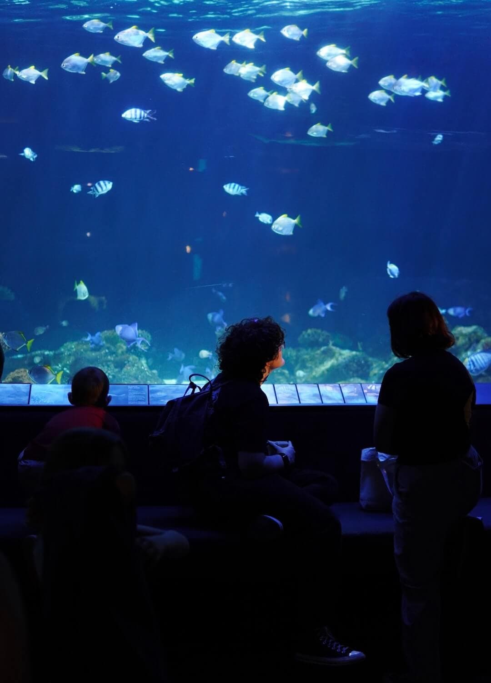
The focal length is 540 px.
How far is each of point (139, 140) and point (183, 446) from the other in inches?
965

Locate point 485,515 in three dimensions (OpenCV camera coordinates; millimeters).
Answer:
(1340, 973, 3029)

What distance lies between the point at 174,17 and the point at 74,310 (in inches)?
423

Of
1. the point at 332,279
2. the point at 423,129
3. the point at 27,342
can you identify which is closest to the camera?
the point at 27,342

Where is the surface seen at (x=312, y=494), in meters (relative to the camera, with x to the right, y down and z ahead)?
(0.36, 0.81, 2.88)

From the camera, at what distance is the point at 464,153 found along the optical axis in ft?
87.8

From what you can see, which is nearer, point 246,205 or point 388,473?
point 388,473

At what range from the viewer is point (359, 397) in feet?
12.7

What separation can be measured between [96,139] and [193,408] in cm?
2419

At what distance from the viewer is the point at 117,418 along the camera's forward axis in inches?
138

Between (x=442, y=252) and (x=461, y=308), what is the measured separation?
26.6 meters

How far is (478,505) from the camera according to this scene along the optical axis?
3.32 meters

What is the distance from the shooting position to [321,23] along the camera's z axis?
18828 millimetres

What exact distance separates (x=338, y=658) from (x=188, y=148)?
84.8 feet

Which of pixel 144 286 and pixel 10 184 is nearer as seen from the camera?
pixel 10 184

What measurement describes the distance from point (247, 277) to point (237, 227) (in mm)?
6309

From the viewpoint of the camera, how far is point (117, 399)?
3.65 metres

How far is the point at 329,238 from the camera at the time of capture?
29391 millimetres

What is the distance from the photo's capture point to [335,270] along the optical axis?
2941 cm

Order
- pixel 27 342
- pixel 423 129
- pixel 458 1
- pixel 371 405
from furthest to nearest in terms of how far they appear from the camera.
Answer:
pixel 423 129, pixel 458 1, pixel 27 342, pixel 371 405

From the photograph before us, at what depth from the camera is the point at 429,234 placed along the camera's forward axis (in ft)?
102

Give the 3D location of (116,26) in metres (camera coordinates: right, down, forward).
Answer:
(-4.54, -11.11, 19.09)

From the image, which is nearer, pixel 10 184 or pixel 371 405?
pixel 371 405
